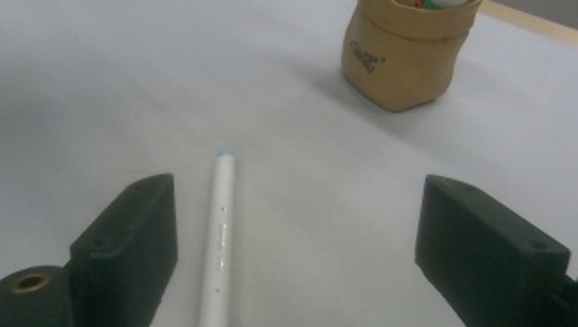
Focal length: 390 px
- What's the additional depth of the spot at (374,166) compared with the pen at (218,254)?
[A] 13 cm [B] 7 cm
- B
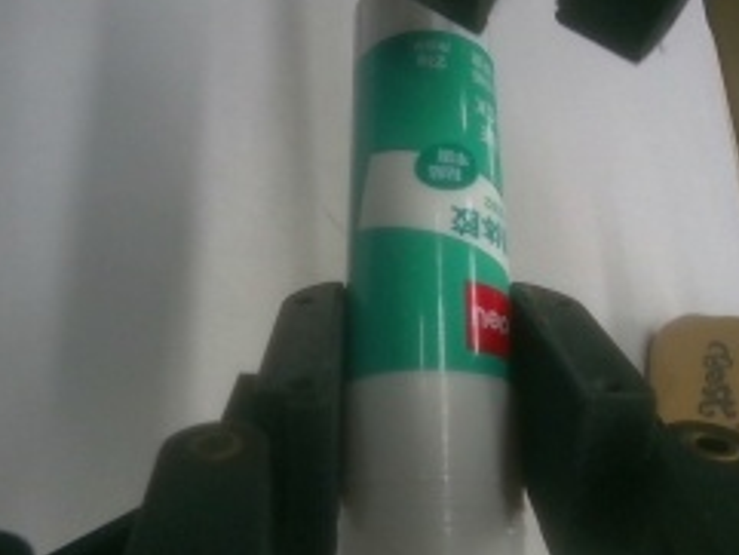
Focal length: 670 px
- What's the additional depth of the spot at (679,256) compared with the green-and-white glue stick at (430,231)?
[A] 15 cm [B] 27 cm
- B
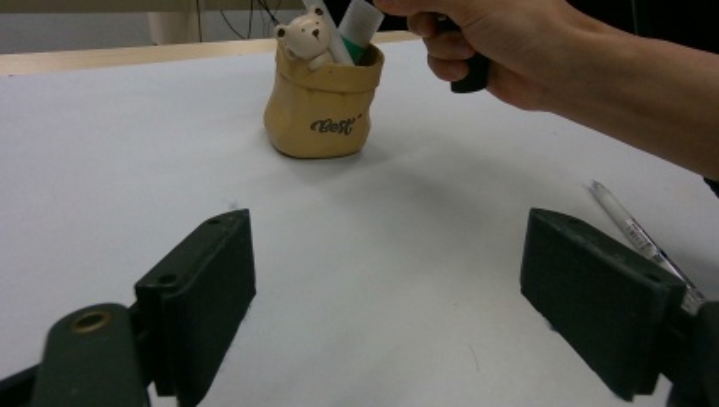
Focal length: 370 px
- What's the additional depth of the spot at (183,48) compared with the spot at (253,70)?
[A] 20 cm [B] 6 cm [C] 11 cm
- B
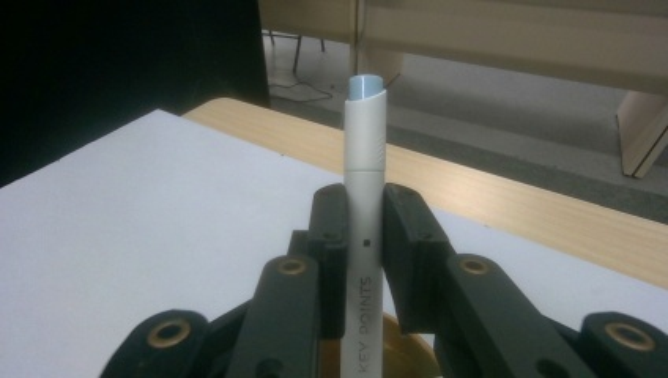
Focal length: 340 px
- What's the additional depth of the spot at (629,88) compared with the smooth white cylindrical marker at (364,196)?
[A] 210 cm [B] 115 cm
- B
